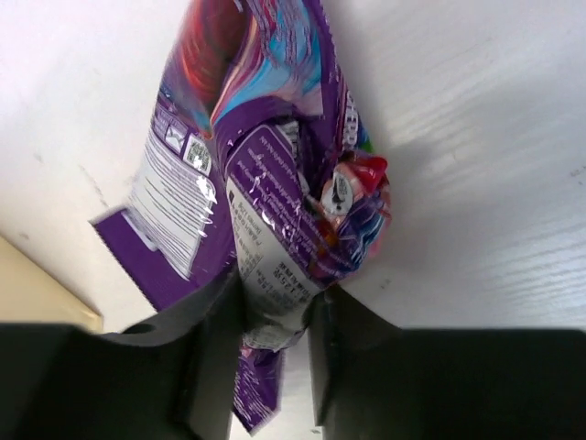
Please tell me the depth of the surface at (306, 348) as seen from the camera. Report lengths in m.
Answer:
I'd say 0.172 meters.
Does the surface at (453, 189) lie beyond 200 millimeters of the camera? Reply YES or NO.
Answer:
NO
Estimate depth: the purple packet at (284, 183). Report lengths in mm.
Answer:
I'd say 104 millimeters.
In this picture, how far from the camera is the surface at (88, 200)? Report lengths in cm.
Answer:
It's roughly 23.4 centimeters from the lens.
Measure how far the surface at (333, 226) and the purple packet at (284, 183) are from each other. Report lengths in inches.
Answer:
~0.8 inches
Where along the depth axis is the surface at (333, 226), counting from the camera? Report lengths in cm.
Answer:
Around 10.5 centimeters.
